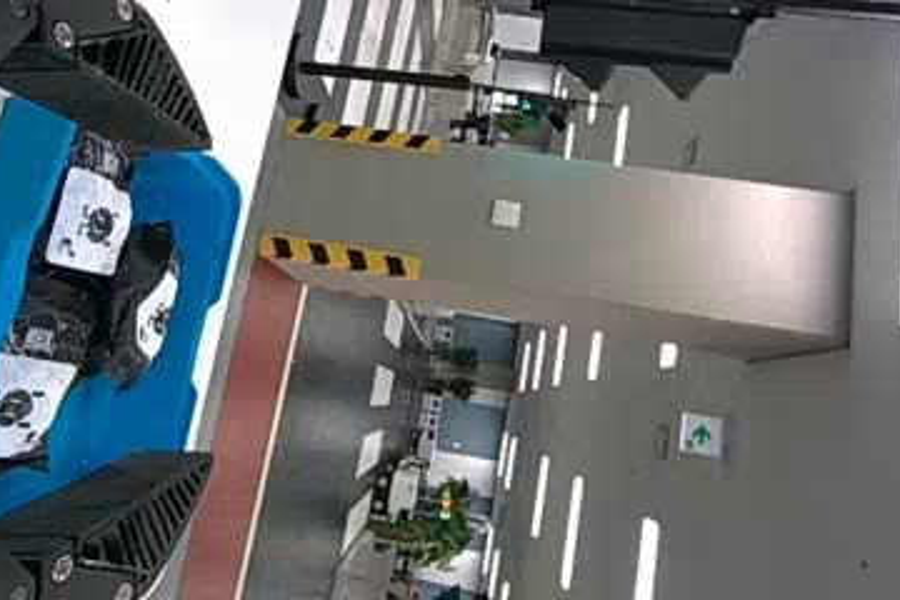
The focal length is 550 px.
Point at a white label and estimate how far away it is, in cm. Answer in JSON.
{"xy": [93, 221], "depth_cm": 37.3}
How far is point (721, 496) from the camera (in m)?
3.179
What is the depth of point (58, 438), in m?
0.469
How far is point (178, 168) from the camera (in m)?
0.472
